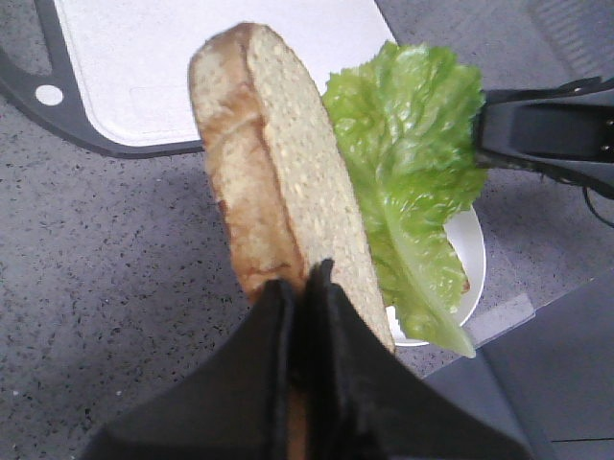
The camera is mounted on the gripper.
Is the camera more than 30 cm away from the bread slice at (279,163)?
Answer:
No
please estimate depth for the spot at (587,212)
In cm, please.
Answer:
50.0
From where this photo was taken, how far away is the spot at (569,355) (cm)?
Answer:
108.0
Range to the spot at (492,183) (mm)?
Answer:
456
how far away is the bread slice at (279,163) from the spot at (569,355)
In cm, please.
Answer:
118.8
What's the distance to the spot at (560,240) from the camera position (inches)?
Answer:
18.2
